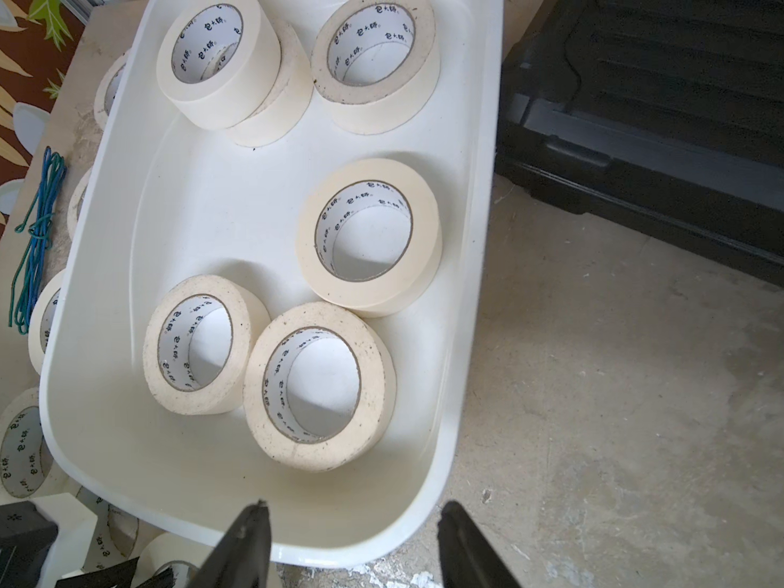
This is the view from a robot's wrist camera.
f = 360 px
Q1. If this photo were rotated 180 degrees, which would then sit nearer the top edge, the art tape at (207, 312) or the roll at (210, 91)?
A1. The art tape.

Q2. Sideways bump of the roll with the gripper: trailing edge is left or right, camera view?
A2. Right.

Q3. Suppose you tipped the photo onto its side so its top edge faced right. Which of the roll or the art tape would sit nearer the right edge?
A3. The roll.

